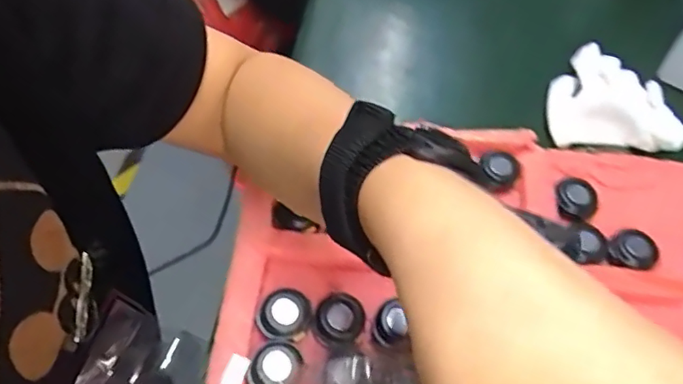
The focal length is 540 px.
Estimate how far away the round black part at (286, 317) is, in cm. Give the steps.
Edges: (256, 316), (311, 316)
True span: about 3.1 cm
Span in the image = 311 - 256 = 55 px
Distance from the camera = focal length * true span / span in the image = 540 * 3.1 / 55 = 30.4 cm
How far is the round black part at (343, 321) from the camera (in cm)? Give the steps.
Edges: (340, 292), (340, 344)
True span: about 2.9 cm
Span in the image = 344 - 292 = 52 px
Distance from the camera = focal length * true span / span in the image = 540 * 2.9 / 52 = 30.1 cm
